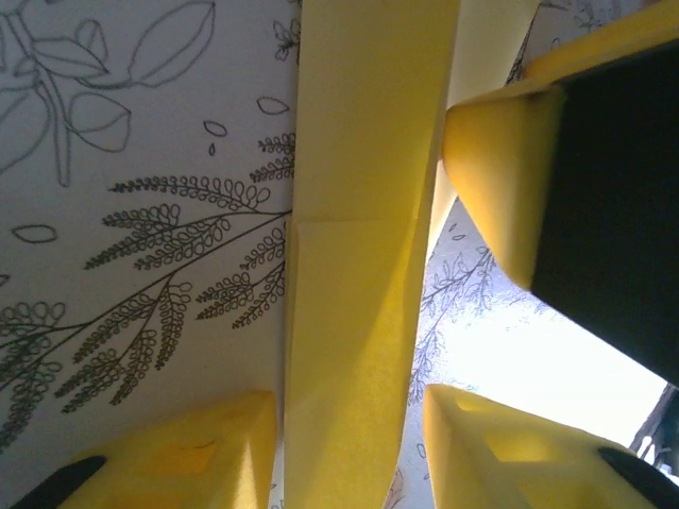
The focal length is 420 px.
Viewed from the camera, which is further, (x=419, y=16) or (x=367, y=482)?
(x=367, y=482)

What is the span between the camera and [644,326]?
0.204 feet

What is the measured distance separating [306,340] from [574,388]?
163 millimetres

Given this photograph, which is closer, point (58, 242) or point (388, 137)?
point (58, 242)

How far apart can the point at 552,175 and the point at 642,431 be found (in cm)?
30.2

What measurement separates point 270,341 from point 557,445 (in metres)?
0.059

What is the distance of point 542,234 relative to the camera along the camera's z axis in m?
0.067

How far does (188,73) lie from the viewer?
0.074 meters

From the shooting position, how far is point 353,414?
10.7cm

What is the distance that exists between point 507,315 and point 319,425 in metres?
0.084

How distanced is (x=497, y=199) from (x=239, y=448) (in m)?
0.062

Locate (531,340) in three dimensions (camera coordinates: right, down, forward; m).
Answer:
(0.077, 0.034, 0.164)

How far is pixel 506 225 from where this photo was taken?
7.3 cm

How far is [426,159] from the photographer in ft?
0.324

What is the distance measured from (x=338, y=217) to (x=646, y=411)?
293 mm

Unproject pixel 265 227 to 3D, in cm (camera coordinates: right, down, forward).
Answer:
(-1.6, -0.6, 8.8)

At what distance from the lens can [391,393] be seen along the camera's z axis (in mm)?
111

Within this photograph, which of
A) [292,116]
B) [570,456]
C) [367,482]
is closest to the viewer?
[570,456]

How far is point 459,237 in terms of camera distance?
127mm

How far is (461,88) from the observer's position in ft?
0.366

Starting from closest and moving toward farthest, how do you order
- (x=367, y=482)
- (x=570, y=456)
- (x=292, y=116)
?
(x=570, y=456) < (x=292, y=116) < (x=367, y=482)

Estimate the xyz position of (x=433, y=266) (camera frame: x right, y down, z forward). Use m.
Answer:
(0.027, 0.003, 0.122)

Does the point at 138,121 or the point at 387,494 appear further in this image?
the point at 387,494
